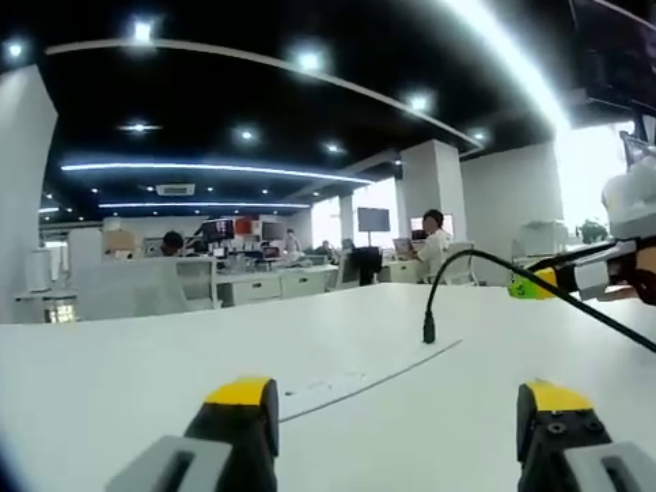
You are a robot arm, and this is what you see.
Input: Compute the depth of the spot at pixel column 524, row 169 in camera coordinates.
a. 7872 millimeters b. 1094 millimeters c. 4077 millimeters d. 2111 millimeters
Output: c
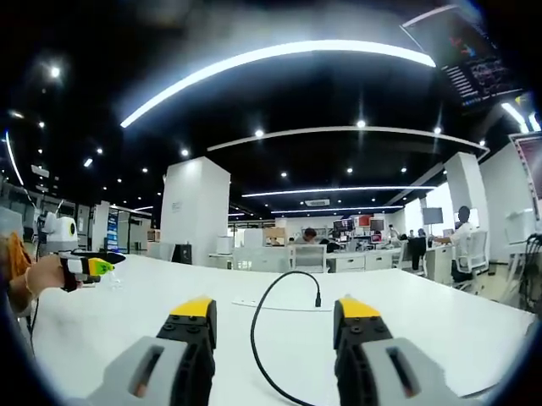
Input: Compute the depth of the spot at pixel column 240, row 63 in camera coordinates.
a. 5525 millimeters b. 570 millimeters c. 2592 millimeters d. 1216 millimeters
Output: d
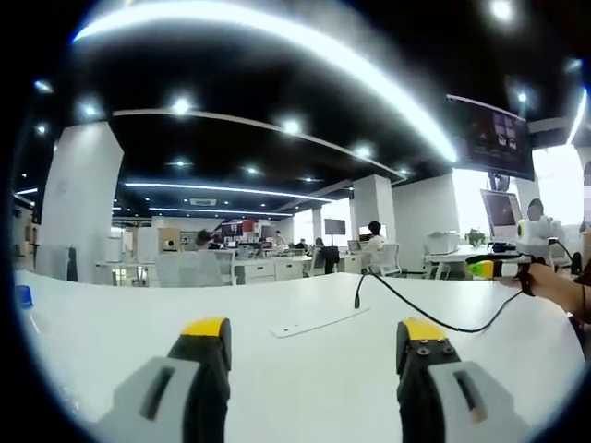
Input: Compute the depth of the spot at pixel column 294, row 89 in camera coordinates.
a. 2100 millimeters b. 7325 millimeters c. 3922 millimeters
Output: a
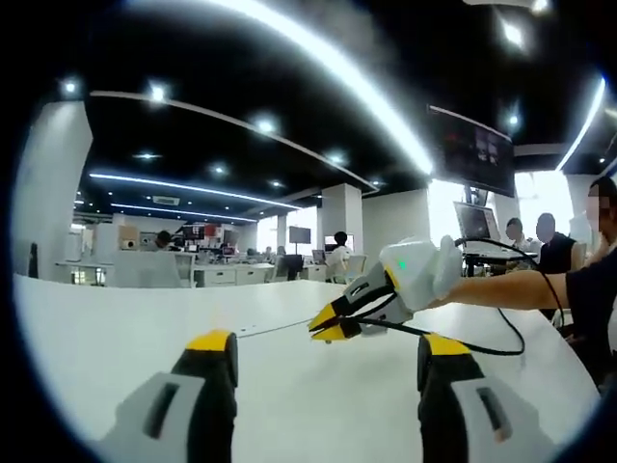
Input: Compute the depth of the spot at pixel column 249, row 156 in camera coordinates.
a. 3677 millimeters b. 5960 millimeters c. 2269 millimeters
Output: a
